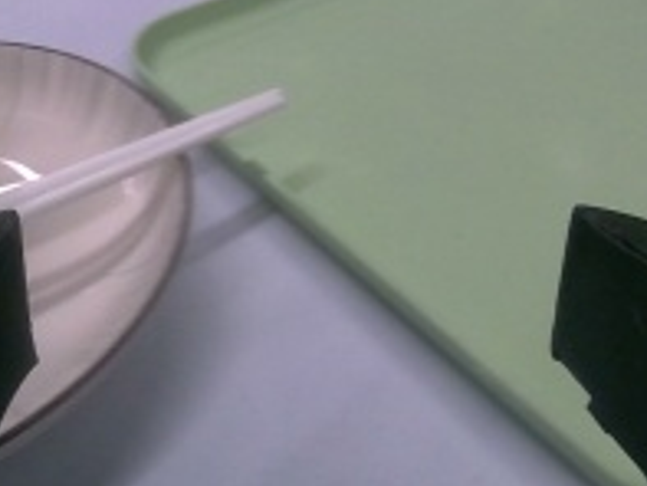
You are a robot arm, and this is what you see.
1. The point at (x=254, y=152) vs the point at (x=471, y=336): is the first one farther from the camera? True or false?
true
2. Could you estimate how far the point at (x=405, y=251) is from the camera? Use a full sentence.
In this image, the depth of the point at (x=405, y=251) is roughly 223 millimeters.
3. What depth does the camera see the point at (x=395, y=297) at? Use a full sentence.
Relative to the camera, the point at (x=395, y=297) sits at a depth of 202 millimeters.
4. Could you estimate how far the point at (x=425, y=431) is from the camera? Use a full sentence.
The point at (x=425, y=431) sits 184 millimeters from the camera.
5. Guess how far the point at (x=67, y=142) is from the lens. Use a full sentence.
The distance from the camera to the point at (x=67, y=142) is 235 millimeters.
